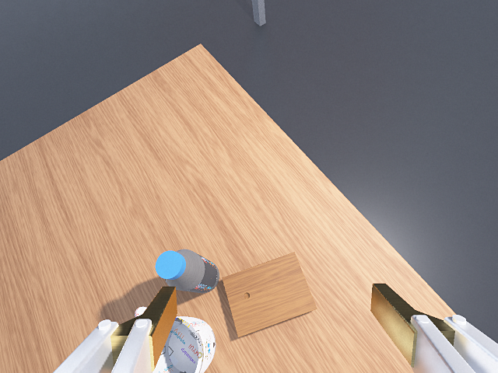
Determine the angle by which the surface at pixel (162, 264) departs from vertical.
90 degrees

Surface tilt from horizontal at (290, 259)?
0 degrees

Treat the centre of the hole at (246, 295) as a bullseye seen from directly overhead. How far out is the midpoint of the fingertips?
5 cm

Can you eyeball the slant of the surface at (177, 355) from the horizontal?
0 degrees

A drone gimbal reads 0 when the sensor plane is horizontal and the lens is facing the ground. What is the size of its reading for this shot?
24 degrees

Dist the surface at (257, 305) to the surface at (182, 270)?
14 cm

